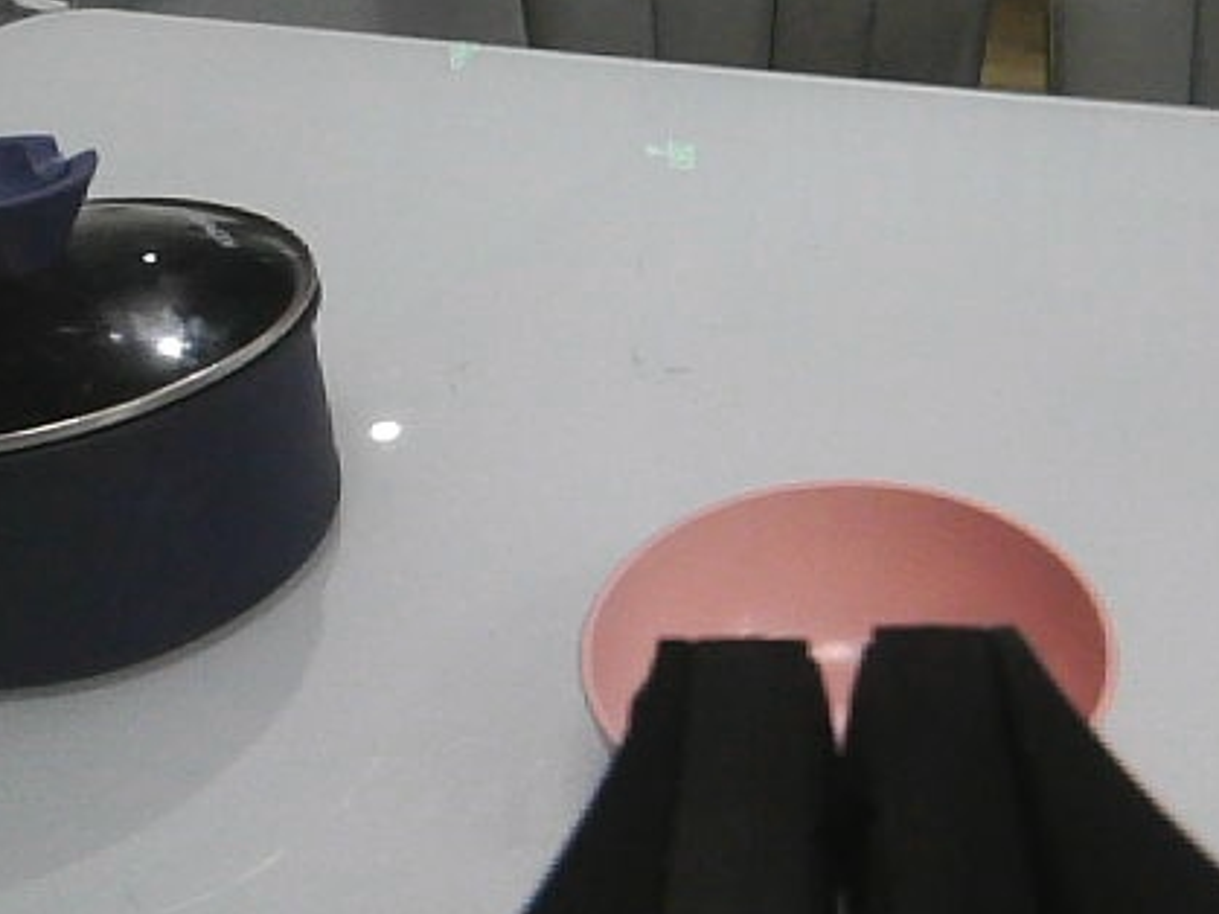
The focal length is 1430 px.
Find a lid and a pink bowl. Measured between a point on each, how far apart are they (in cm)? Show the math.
Lid: at (170, 295), depth ≈ 46.0 cm
Pink bowl: at (818, 560), depth ≈ 42.8 cm
Gap across the image ≈ 22.2 cm
Depth gap = 46.0 - 42.8 = 3.2 cm
Total distance = √(gap across the image² + depth gap²) = √(22.2² + 3.2²) = 22.4 cm
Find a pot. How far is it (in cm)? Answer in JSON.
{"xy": [112, 473], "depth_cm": 40.7}
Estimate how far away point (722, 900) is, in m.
0.086
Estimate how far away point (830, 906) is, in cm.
8.8
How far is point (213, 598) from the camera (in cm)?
44.8
